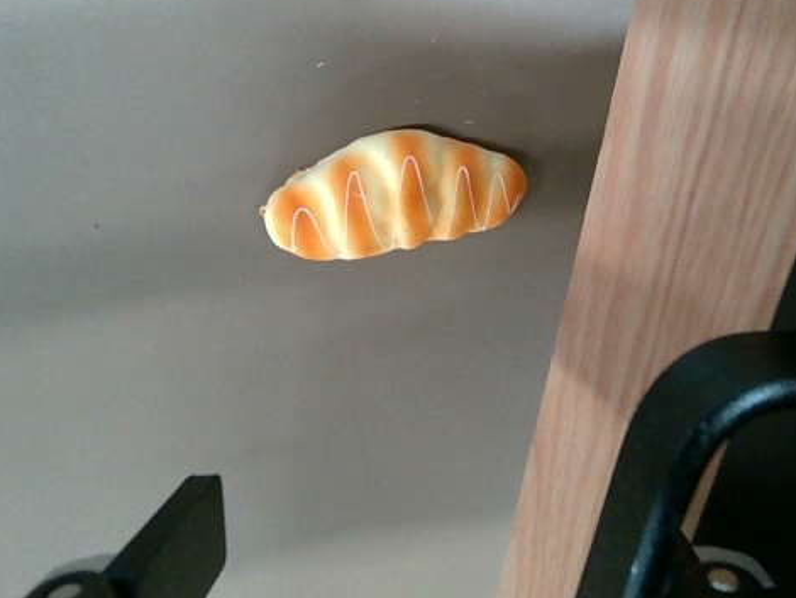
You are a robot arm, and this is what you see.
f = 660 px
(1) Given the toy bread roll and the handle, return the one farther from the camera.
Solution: the toy bread roll
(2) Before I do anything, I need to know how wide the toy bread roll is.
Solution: 2.3 inches
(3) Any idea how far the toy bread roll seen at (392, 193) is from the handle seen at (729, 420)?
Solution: 9.1 inches
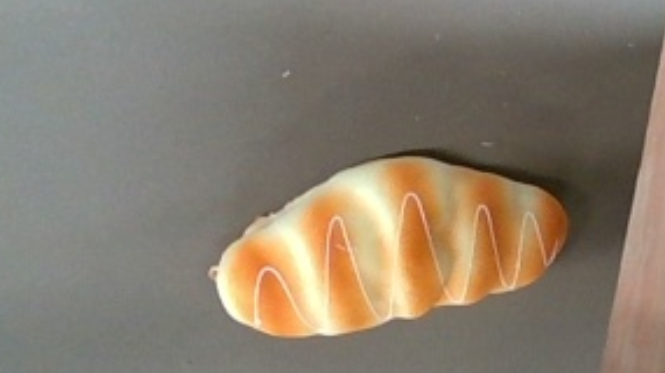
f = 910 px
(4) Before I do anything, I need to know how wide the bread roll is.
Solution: 2.4 inches
